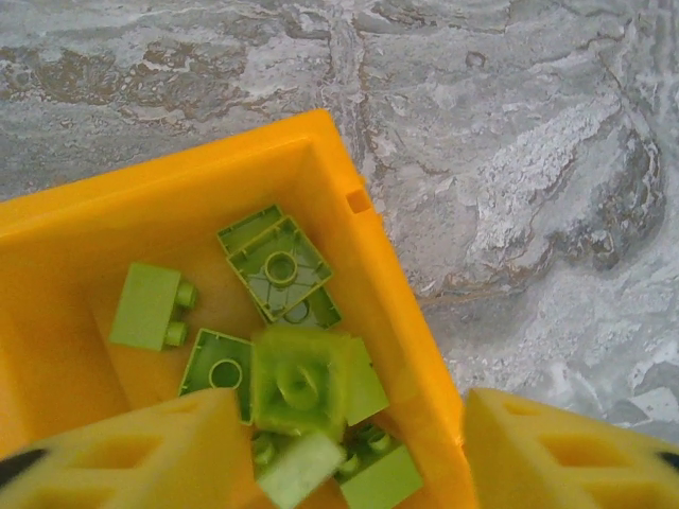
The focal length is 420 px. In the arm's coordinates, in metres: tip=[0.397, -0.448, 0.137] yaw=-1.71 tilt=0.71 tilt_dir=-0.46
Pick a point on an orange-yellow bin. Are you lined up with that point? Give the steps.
Orange-yellow bin: at (71, 239)
Going straight down, the gripper lands at: (302, 384)
Gap right in the picture ≈ -0.075 m
Gap up in the picture ≈ 0.046 m
Picture right, in the arm's axes = (cos(yaw), sin(yaw)) = (cos(-1.71), sin(-1.71)) = (-0.139, -0.990)
Picture up, in the arm's axes = (-sin(yaw), cos(yaw)) = (0.990, -0.139)
Move = gap right × picture right + gap up × picture up = -0.075 × (-0.139, -0.990) + 0.046 × (0.990, -0.139) = (0.056, 0.068) m
New position = tip + move = (0.397, -0.448) + (0.056, 0.068) = (0.453, -0.380) m
Distance to move = √(0.056² + 0.068²) = 0.088 m
Lined up (within 0.02 m)? 0.088 ≥ 0.02, so no
